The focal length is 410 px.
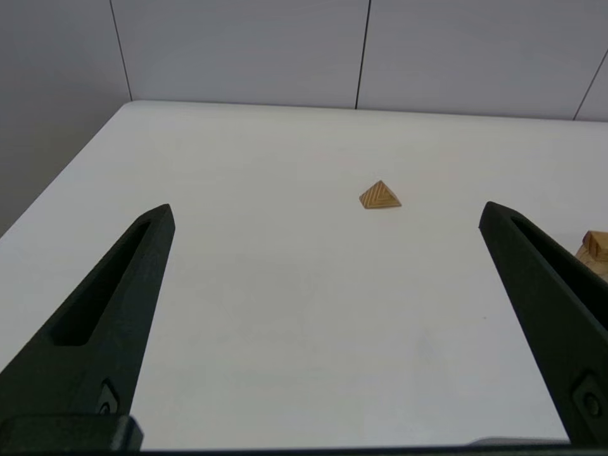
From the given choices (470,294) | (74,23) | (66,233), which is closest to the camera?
(470,294)

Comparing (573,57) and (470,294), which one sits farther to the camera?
(573,57)

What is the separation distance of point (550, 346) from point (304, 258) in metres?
0.33

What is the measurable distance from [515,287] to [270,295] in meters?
0.29

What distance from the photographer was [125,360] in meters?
0.08

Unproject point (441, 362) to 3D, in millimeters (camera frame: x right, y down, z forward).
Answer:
(112, 110, 330)

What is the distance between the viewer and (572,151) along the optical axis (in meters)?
0.63

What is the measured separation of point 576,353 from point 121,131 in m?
0.65

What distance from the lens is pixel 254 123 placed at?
656mm

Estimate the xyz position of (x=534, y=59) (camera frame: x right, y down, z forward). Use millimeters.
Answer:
(380, -277, 672)

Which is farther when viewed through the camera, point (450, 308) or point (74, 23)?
point (74, 23)

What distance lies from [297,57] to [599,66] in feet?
1.65

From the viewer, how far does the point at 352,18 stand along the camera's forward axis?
63.2 centimetres

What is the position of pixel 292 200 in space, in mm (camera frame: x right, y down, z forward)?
(-14, -33, 496)

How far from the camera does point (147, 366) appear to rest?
0.31 metres

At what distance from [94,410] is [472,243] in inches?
17.38

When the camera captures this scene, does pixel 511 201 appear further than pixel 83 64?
No

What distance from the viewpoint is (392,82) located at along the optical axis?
0.70m

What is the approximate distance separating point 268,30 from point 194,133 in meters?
0.20

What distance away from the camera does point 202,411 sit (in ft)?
0.94

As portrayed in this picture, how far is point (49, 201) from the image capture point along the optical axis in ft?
1.54

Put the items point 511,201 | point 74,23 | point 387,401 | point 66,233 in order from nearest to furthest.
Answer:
point 387,401 → point 66,233 → point 511,201 → point 74,23

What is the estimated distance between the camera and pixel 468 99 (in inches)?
28.12
